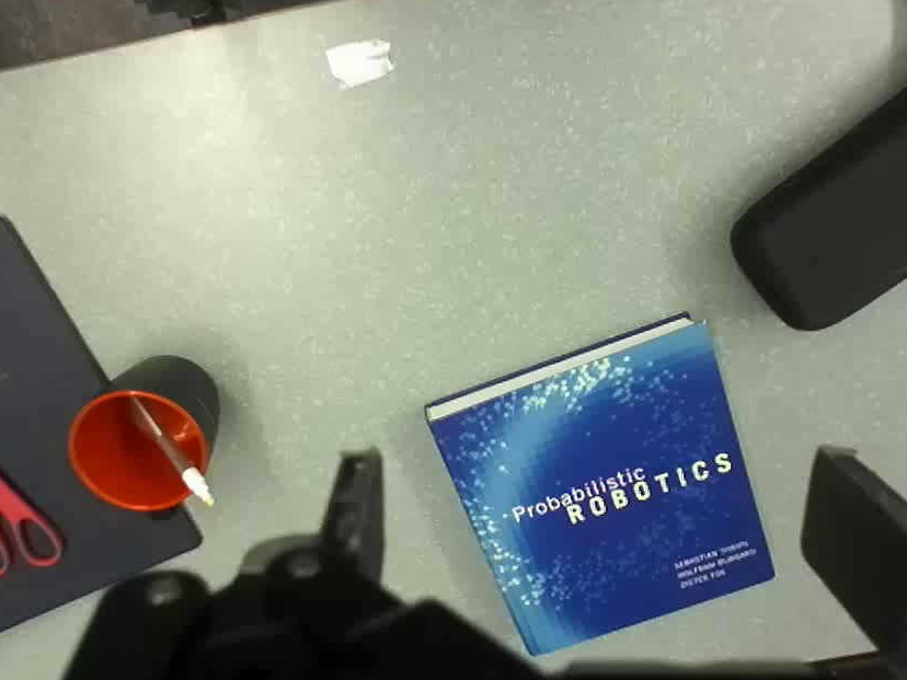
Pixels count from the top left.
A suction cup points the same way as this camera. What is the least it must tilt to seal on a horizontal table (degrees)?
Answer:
21
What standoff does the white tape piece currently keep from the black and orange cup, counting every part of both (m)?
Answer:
0.213
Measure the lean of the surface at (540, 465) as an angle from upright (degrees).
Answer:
86
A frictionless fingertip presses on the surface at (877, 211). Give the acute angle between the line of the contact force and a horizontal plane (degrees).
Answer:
88
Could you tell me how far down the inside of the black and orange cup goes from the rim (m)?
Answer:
0.076
